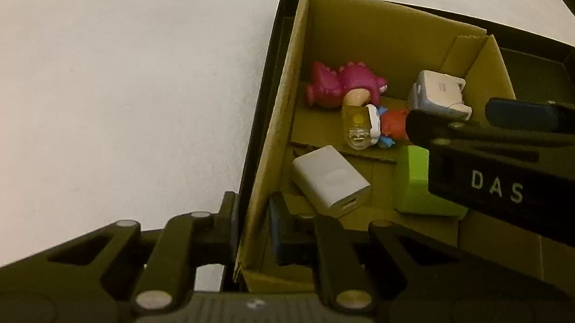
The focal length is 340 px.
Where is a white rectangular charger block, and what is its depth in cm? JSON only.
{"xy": [330, 180], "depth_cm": 21.2}
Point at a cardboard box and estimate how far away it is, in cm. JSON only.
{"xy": [387, 29], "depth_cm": 23.3}
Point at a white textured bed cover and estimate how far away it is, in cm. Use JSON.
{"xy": [98, 52], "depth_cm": 35.5}
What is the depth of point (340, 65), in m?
0.268
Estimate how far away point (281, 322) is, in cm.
5.4
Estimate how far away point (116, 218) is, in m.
0.234
